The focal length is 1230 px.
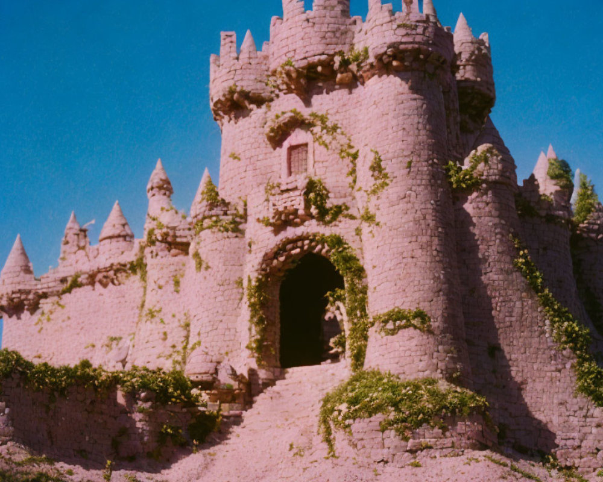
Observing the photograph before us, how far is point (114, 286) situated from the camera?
143 feet

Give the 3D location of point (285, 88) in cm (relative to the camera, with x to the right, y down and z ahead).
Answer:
(-52, -497, 3991)

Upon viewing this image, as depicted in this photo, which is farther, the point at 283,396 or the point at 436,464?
the point at 283,396

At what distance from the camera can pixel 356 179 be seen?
3784 centimetres

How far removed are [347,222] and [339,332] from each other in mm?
8001

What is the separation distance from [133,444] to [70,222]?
48.9 ft

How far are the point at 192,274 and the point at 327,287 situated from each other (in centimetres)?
489

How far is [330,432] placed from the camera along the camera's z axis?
33.1 m

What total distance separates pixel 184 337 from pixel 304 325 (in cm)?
453

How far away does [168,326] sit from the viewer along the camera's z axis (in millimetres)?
39938

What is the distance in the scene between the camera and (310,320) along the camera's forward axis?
1654 inches

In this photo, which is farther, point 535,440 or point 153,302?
point 153,302

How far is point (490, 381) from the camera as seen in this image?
115ft

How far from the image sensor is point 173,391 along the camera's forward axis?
3466 cm

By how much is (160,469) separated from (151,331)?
7940 millimetres

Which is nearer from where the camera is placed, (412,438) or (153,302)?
(412,438)

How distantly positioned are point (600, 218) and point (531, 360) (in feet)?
24.5

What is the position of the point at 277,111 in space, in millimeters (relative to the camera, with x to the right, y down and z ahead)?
(-778, -4243, 40094)

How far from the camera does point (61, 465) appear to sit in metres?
30.3

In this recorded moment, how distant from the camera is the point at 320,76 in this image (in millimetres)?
39312

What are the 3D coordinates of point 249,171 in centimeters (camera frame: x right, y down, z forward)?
(-170, -227, 4003)
